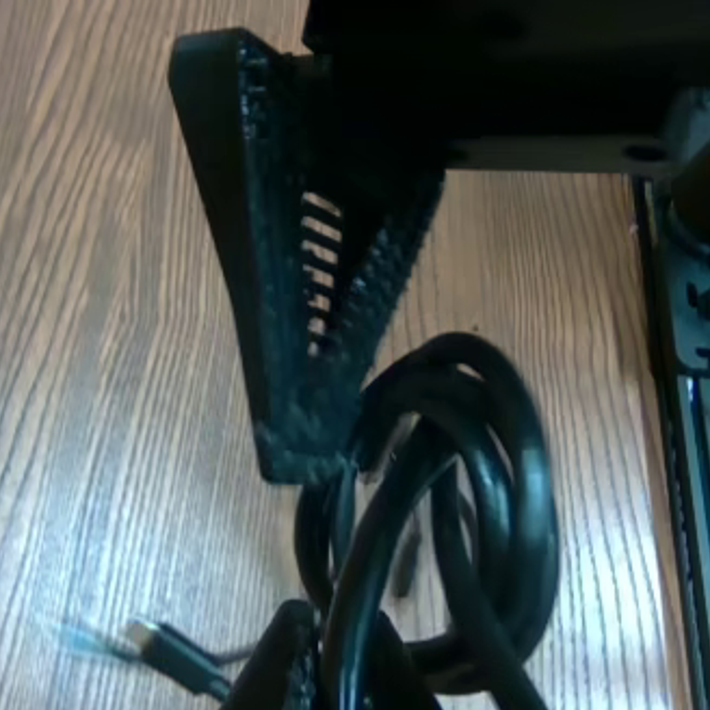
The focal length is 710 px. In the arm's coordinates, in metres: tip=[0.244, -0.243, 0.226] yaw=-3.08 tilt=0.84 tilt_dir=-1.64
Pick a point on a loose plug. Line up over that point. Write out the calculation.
Loose plug: pixel (159, 646)
Spot straight below the gripper: (264, 659)
Offset right in the picture ≈ -0.047 m
Offset up in the picture ≈ 0.005 m
Picture right, in the arm's axes = (cos(yaw), sin(yaw)) = (cos(-3.08), sin(-3.08)) = (-0.998, -0.062)
Picture up, in the arm's axes = (-sin(yaw), cos(yaw)) = (0.062, -0.998)
Move = offset right × picture right + offset up × picture up = -0.047 × (-0.998, -0.062) + 0.005 × (0.062, -0.998) = (0.047, -0.002) m
Target = tip + move = (0.244, -0.243) + (0.047, -0.002) = (0.291, -0.245) m
Distance to move = √(0.047² + (-0.002)²) = 0.047 m
Lined up before moving (within 0.02 m)? 0.047 ≥ 0.02, so no
